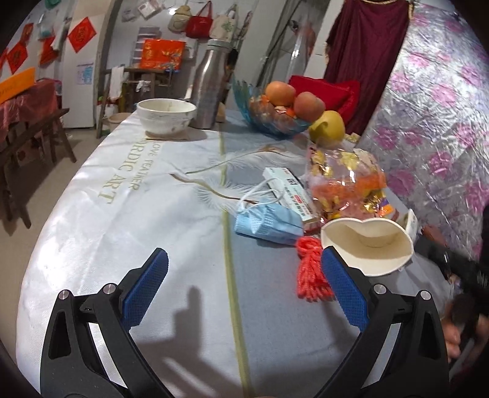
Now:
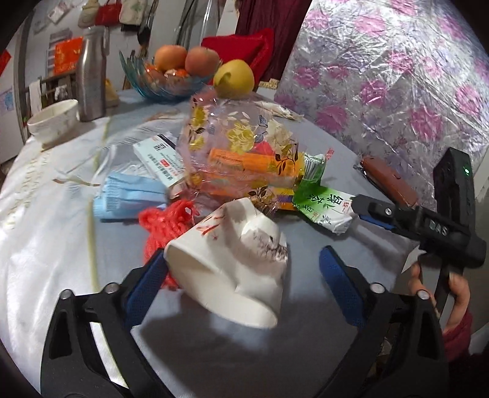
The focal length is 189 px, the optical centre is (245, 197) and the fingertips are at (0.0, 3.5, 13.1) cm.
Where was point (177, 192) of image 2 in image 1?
[309, 228]
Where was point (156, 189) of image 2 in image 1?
[298, 223]
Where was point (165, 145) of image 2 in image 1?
[296, 182]
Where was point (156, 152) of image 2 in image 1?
[289, 186]
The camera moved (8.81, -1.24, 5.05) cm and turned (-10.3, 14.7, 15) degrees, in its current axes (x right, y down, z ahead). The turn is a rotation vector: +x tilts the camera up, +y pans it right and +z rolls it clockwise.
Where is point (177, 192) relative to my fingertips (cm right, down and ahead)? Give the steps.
Match in image 1: (309, 228)
Lens distortion: too large to triangulate
Estimated depth ≈ 17.8 cm
Right of the camera ≈ -6.7 cm
Down from the camera ≈ -0.5 cm
Offset = (right, down, depth) - fingertips = (-6.7, -0.5, 17.8) - (0.0, 3.5, 13.1) = (-6.7, -4.0, 4.7) cm
Would closing now pinch that exact spot? no
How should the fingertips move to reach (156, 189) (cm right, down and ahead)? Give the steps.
Match in image 1: (298, 223)
Lens distortion: too large to triangulate
Estimated depth ≈ 16.4 cm
Right of the camera ≈ -8.3 cm
Down from the camera ≈ -0.8 cm
Offset = (right, down, depth) - fingertips = (-8.3, -0.8, 16.4) - (0.0, 3.5, 13.1) = (-8.3, -4.3, 3.3) cm
Would closing now pinch that exact spot? no
